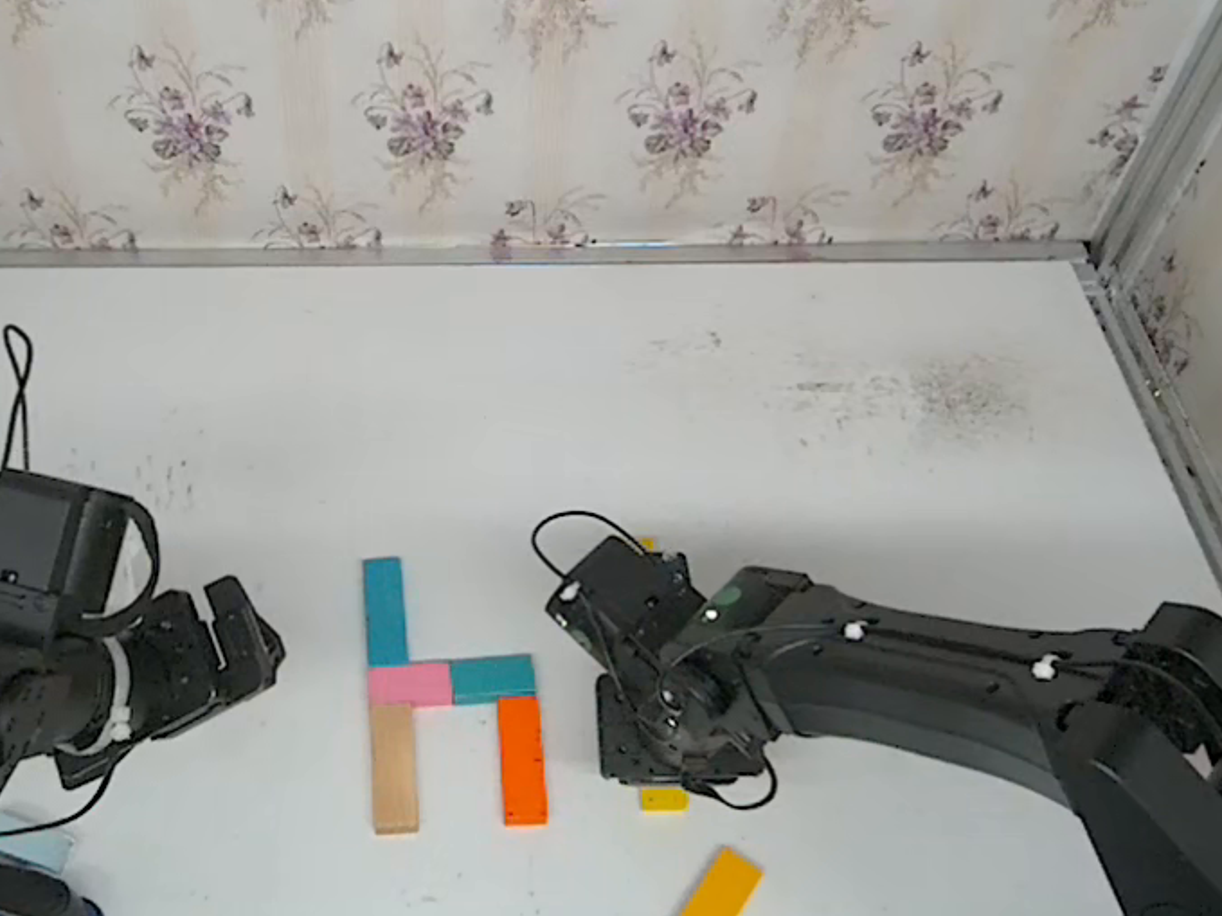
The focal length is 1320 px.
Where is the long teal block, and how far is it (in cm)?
(387, 643), 96.9 cm
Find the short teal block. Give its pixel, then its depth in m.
(477, 681), 0.942 m
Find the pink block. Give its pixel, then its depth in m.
(416, 684), 0.942 m
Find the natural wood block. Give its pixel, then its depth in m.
(393, 744), 0.916 m
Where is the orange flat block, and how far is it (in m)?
(524, 801), 0.891 m
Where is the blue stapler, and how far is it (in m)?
(29, 913), 0.804 m
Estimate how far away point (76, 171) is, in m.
1.196
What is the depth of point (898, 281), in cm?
124.1
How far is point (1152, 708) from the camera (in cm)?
52.1
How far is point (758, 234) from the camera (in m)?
1.265
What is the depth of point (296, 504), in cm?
105.5
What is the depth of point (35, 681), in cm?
54.6
